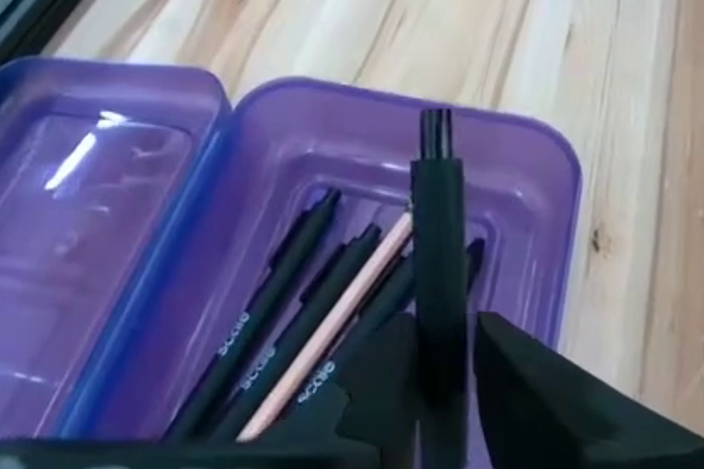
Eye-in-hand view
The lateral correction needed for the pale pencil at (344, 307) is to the left.
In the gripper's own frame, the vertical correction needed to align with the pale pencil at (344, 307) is 38mm down.
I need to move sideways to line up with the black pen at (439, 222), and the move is 3mm to the left.
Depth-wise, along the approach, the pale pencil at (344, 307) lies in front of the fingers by 89mm.
